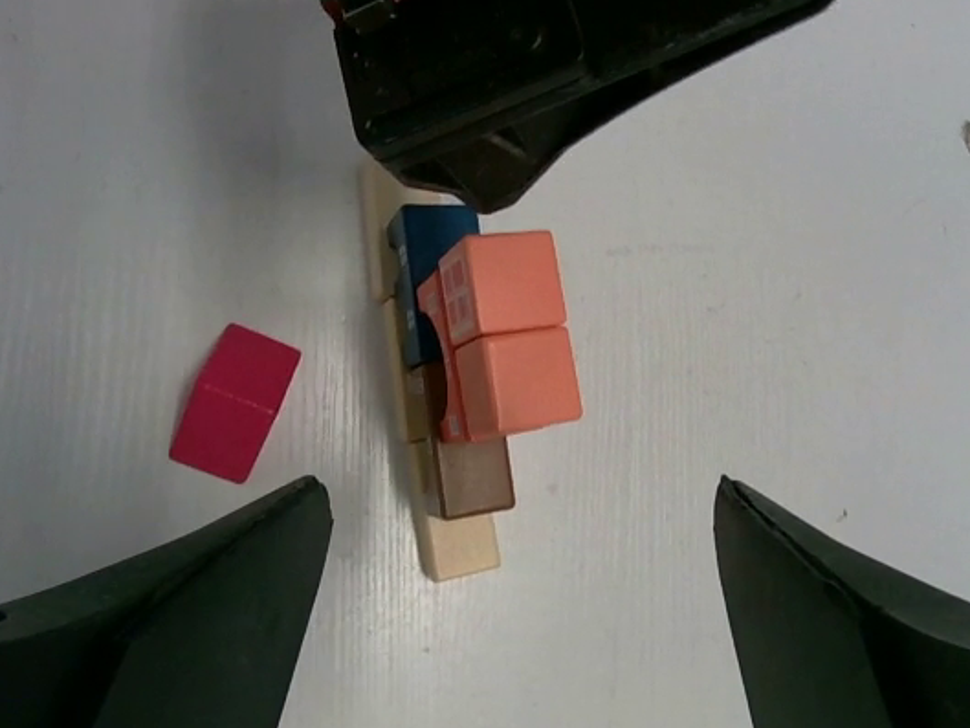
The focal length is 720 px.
- Splitting the picture with one vertical line so the red block at (239, 395) and the blue block at (422, 231) land on different sides, which side gets the red block at (239, 395): left or right?
- left
- If the image were mistakenly rotated a full 360 degrees, which side of centre would the red block at (239, 395) land on, right or left?
- left
- With scissors working up from the picture's bottom, which of the red block at (239, 395) or the blue block at (422, 231) do they reach first?
- the red block
